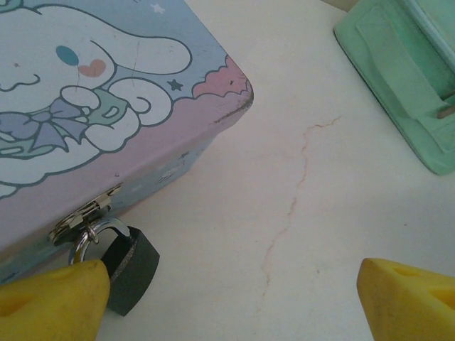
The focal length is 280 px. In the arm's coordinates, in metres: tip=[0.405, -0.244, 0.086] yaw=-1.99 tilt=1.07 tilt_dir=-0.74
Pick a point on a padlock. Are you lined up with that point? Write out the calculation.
Padlock: pixel (131, 258)
Spot straight below the gripper: (168, 295)
Gap right in the image ≈ -0.025 m
Gap up in the image ≈ 0.011 m
Image right, in the arm's axes = (cos(yaw), sin(yaw)) = (cos(-1.99), sin(-1.99)) = (-0.407, -0.913)
Image up, in the arm's axes = (-sin(yaw), cos(yaw)) = (0.913, -0.407)
Move = gap right * image right + gap up * image up = -0.025 * (-0.407, -0.913) + 0.011 * (0.913, -0.407) = (0.020, 0.018) m
Target = tip + move = (0.405, -0.244) + (0.020, 0.018) = (0.425, -0.226) m
Distance to move = sqrt(0.020^2 + 0.018^2) = 0.027 m
Lined up (within 0.02 m)? 0.027 >= 0.02, so no
